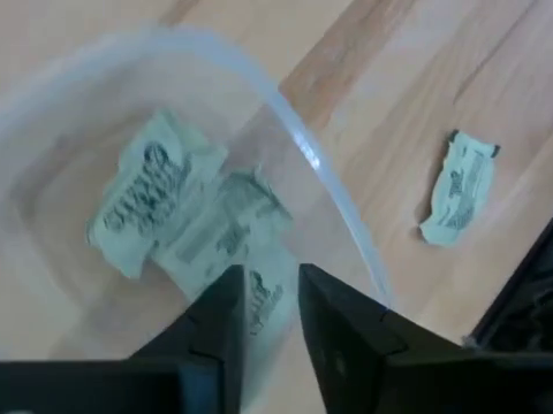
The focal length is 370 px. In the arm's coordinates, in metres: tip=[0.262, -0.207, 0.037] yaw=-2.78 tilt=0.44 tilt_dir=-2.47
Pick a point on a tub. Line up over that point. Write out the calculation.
Tub: at (36, 276)
Spot straight below the gripper: (223, 243)
Gap right in the image ≈ -0.064 m
Gap up in the image ≈ -0.006 m
Image right, in the arm's axes = (cos(yaw), sin(yaw)) = (cos(-2.78), sin(-2.78)) = (-0.935, -0.354)
Image up, in the arm's axes = (-sin(yaw), cos(yaw)) = (0.354, -0.935)
Move = gap right × image right + gap up × image up = -0.064 × (-0.935, -0.354) + (-0.006) × (0.354, -0.935) = (0.058, 0.028) m
New position = tip + move = (0.262, -0.207) + (0.058, 0.028) = (0.320, -0.179) m
Length of the move = √(0.058² + 0.028²) = 0.064 m
Lined up already (within 0.02 m)? 0.064 ≥ 0.02, so no
